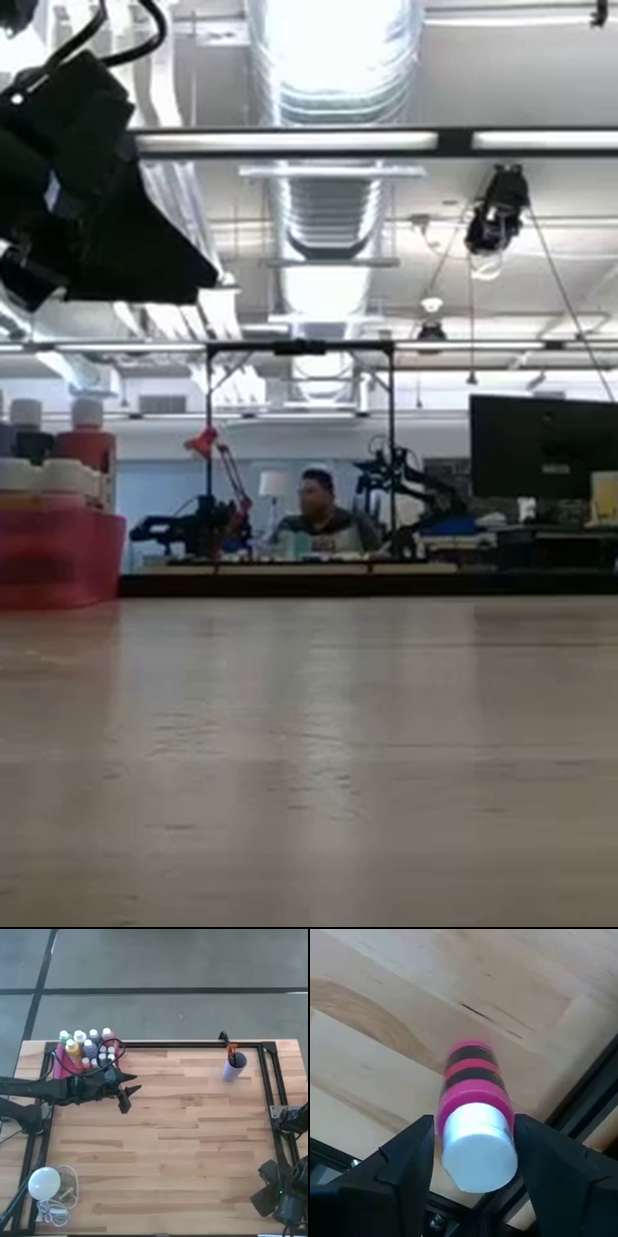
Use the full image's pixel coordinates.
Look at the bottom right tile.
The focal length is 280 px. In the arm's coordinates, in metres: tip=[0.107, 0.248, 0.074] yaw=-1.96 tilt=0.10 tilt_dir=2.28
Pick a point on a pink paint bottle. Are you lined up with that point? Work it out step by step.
Pink paint bottle: pixel (472, 1083)
Where the gripper would land: (480, 1128)
Gap right in the picture ≈ -0.004 m
Gap up in the picture ≈ 0.015 m
Picture right, in the arm's axes = (cos(yaw), sin(yaw)) = (cos(-1.96), sin(-1.96)) = (-0.379, -0.925)
Picture up, in the arm's axes = (-sin(yaw), cos(yaw)) = (0.925, -0.379)
Move = gap right · picture right + gap up · picture up = -0.004 · (-0.379, -0.925) + 0.015 · (0.925, -0.379) = (0.015, -0.002) m
Target = tip + move = (0.107, 0.248) + (0.015, -0.002) = (0.122, 0.246) m
Distance to move = √(0.015² + (-0.002)²) = 0.015 m
Lined up (within 0.02 m)? 0.015 < 0.02, so yes
